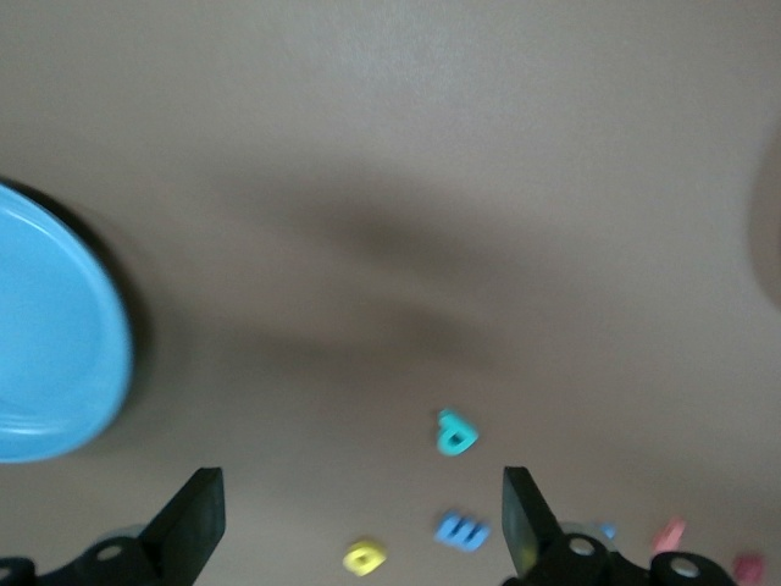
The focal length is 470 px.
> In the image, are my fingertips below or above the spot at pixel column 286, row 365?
The fingertips appear below the spot at pixel column 286, row 365 in the image.
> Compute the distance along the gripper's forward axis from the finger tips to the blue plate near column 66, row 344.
The blue plate near column 66, row 344: 15.3 cm.
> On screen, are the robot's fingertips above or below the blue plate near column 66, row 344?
In the 2D image, the robot's fingertips are below the blue plate near column 66, row 344.
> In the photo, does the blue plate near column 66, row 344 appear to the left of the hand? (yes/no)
yes
